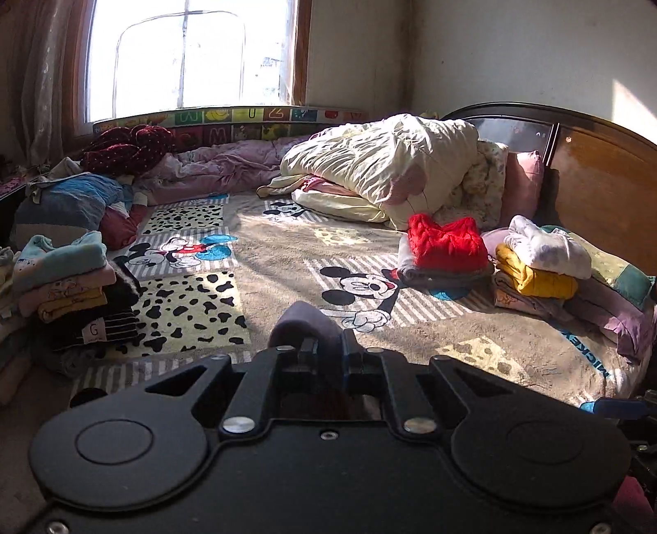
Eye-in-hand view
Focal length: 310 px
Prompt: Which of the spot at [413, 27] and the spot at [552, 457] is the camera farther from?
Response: the spot at [413, 27]

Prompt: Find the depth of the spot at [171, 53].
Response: 1.27 metres

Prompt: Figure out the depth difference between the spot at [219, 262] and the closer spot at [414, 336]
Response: 0.20 metres

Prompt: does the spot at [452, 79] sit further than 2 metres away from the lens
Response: no

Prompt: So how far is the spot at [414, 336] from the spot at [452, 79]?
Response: 1.60 metres

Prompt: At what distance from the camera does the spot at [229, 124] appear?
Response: 1.55 metres

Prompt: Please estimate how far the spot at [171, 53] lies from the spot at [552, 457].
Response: 1.99 metres

